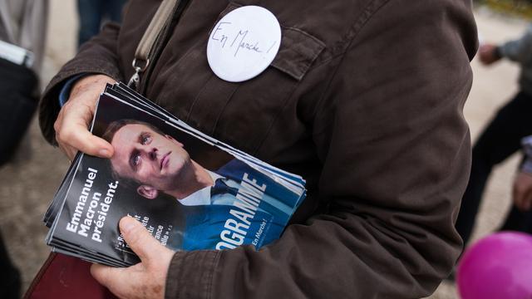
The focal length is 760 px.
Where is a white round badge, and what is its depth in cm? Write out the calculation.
Position in the image: (243, 43)
Opposite edges: (216, 75), (271, 12)
Size in pixels = √((271 - 216)² + (75 - 12)²) = 84 px
Physical size ≈ 7.5 cm
Depth = focal length · physical size / size in pixels = 760 · 7.5 / 84 = 67.9 cm
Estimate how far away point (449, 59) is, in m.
0.642
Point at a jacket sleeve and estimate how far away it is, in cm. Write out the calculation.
Position in the image: (79, 65)
Opposite edges: (39, 123), (119, 26)
Size in pixels = √((119 - 39)² + (123 - 26)²) = 126 px
Physical size ≈ 13.9 cm
Depth = focal length · physical size / size in pixels = 760 · 13.9 / 126 = 83.8 cm
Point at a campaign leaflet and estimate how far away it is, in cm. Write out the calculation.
Position in the image: (166, 187)
Opposite edges: (61, 184), (303, 194)
Size in pixels = √((303 - 61)² + (194 - 184)²) = 242 px
Physical size ≈ 21.3 cm
Depth = focal length · physical size / size in pixels = 760 · 21.3 / 242 = 66.9 cm
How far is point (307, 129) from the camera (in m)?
0.700
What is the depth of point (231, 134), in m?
0.708
